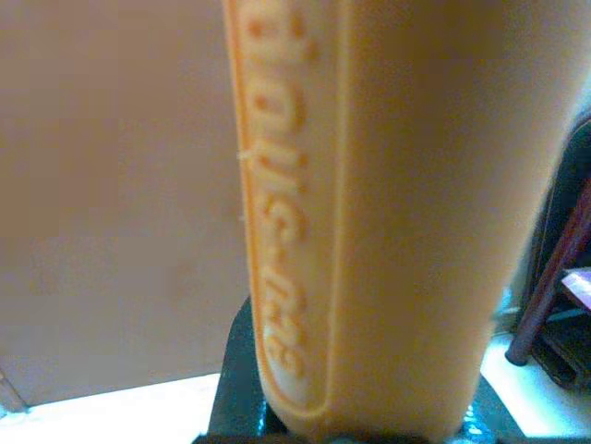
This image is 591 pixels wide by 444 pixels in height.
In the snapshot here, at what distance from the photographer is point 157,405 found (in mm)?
854

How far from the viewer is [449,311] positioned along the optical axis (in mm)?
53

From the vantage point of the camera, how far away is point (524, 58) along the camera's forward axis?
39mm

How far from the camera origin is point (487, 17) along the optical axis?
0.037 m

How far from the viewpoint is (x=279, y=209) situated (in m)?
0.054

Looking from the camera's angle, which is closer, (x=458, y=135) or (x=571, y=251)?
(x=458, y=135)

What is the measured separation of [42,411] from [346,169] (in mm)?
1109

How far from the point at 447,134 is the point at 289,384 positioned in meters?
0.048

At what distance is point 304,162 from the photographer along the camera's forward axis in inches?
1.92

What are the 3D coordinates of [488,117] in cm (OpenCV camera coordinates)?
(2.1, -1.2, 4.1)

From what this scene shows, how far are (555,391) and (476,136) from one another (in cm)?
107.8

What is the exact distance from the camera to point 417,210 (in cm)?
4.6

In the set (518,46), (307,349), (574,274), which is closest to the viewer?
(518,46)

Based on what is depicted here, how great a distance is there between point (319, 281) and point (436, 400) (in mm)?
28

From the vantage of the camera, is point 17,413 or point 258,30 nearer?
point 258,30

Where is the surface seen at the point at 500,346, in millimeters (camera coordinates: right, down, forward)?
(520, 321, 964)

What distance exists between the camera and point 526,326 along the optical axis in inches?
34.70

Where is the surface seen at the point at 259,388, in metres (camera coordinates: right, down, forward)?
(-0.008, 0.032, 0.071)

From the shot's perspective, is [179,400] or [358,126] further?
[179,400]

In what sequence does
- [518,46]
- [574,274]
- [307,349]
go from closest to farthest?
[518,46] → [307,349] → [574,274]

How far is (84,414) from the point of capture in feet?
2.786
